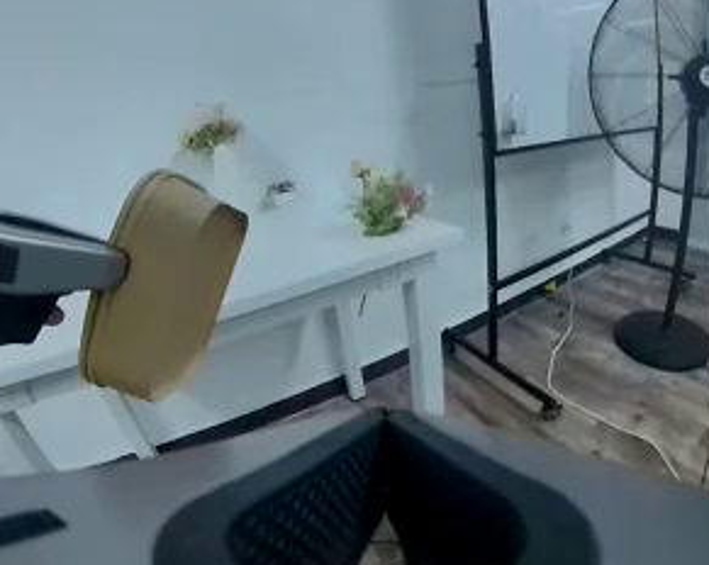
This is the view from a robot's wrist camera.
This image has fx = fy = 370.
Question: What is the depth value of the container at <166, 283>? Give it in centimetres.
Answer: 22.5 centimetres

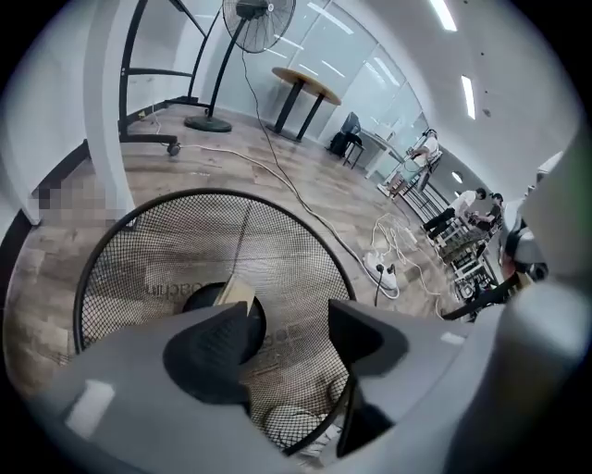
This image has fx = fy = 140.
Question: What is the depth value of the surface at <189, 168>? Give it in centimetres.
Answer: 50.2 centimetres

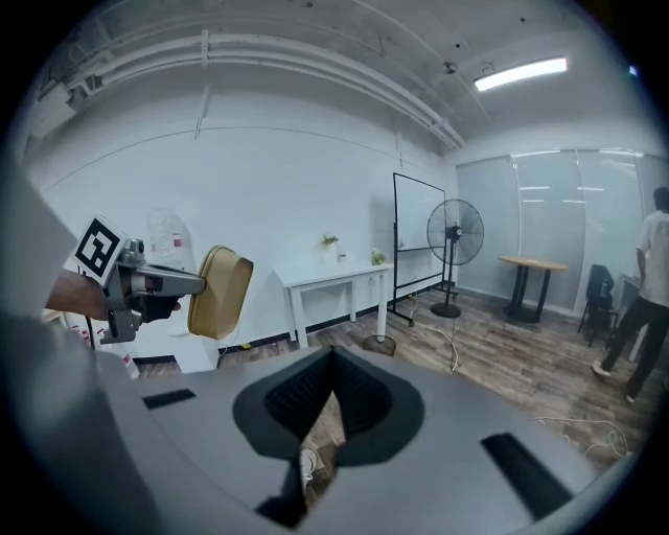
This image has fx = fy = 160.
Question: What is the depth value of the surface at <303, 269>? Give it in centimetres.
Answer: 130.1 centimetres

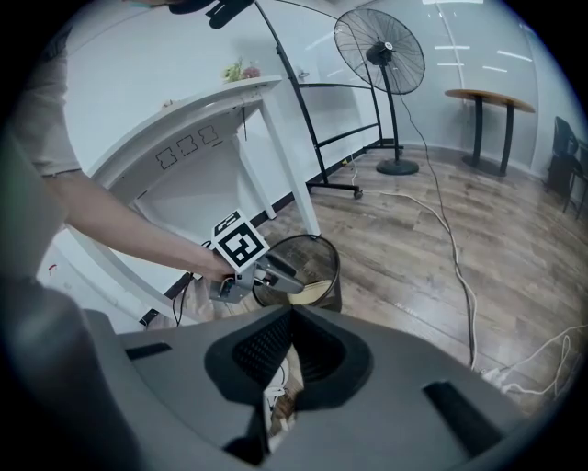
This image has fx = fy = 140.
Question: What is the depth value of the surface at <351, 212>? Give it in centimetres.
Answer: 83.6 centimetres

